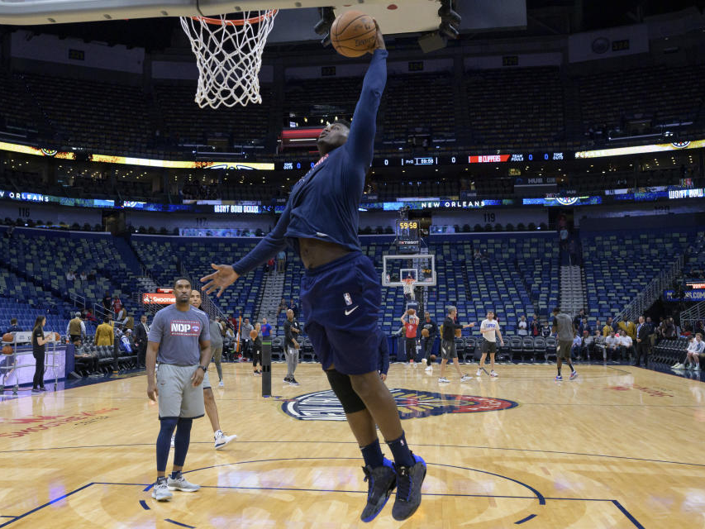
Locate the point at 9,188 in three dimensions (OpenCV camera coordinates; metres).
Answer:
(-16.49, -3.68, 29.23)

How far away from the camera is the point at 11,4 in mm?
4722

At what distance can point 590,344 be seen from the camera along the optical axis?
2215 cm

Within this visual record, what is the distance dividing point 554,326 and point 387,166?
21022 mm

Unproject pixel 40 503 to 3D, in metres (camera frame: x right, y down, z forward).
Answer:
(-2.24, 1.72, 4.38)

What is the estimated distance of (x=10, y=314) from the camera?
21.3 meters

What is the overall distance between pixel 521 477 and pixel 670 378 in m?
11.5

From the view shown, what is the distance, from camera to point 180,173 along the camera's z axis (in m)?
37.0

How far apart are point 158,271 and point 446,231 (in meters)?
15.6

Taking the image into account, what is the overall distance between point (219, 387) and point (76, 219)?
938 inches

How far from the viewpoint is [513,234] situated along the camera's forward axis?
34588 millimetres

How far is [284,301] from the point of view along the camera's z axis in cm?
2840

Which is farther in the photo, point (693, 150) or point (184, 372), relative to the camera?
point (693, 150)

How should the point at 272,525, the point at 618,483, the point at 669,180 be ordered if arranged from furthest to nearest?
the point at 669,180, the point at 618,483, the point at 272,525

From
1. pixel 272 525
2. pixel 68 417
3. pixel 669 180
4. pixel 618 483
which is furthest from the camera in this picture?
pixel 669 180

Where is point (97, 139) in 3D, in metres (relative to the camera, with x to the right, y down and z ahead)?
(-13.62, -6.68, 32.45)

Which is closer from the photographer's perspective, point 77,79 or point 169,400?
point 169,400

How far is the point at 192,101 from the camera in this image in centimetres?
3604

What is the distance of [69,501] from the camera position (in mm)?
4417

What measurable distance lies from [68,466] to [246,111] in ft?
108

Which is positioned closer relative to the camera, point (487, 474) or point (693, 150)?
point (487, 474)

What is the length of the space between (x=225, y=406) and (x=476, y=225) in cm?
2688

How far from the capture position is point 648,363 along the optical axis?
775 inches
